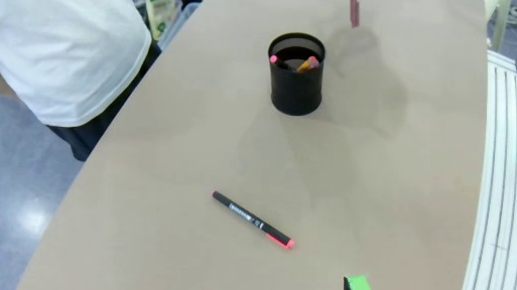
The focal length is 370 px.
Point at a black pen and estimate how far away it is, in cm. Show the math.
Location: (287, 243)
Edges: (213, 194), (292, 246)
Apparent span = √((292 − 213)² + (246 − 194)²) = 95 px
Actual span ≈ 13.2 cm
Depth = focal length × actual span / apparent span = 370 × 13.2 / 95 = 51.4 cm
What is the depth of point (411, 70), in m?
0.57
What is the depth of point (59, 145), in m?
1.83
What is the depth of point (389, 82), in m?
0.57
